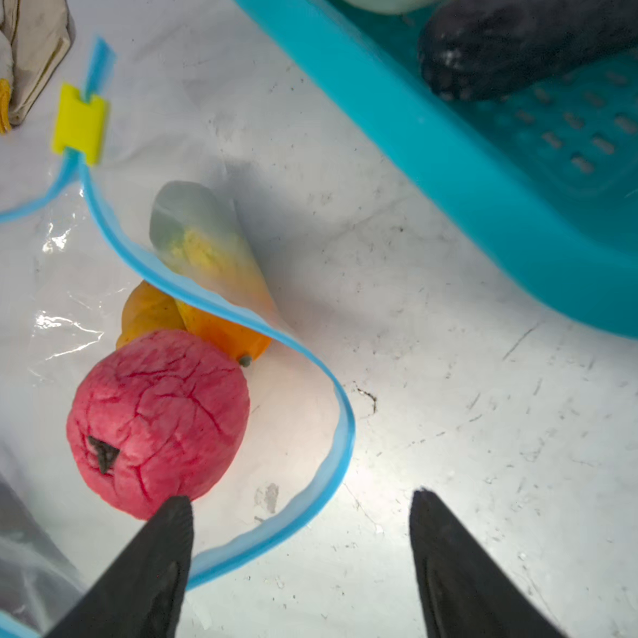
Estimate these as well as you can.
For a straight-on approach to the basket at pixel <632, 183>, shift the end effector 13.0 cm right and 6.4 cm up.
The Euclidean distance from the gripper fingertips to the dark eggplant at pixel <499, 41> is 16.1 cm.
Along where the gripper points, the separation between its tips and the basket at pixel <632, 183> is 8.0 cm.
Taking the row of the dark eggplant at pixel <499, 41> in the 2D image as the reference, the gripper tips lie below it.
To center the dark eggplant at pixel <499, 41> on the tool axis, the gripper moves 7.4 cm right and 10.8 cm up.
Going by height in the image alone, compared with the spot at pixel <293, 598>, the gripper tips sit higher.
